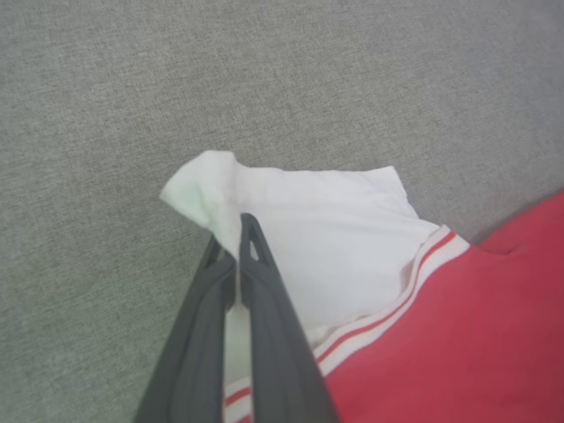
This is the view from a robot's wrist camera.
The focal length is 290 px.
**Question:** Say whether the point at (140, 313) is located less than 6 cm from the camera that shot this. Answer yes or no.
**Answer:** No.

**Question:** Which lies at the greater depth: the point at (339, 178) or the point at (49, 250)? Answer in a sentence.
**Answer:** I'd go with the point at (339, 178).

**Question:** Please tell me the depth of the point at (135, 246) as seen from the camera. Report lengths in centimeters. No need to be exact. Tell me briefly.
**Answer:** Roughly 13 cm.

